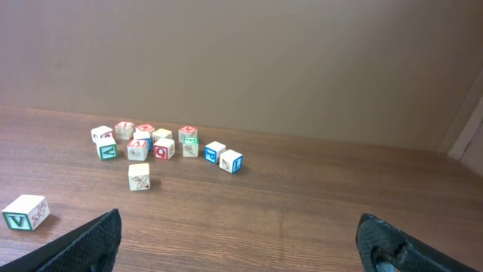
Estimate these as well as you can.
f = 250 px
By how much, and which way, is the white cube seen at (x=27, y=211) off to the side of the gripper? Round it. Write numbers in words.
=> Left twenty-five centimetres.
What is the depth value of the white cube seen at (x=27, y=211)? Round it. Write numbers in words.
=> Twenty-nine centimetres.
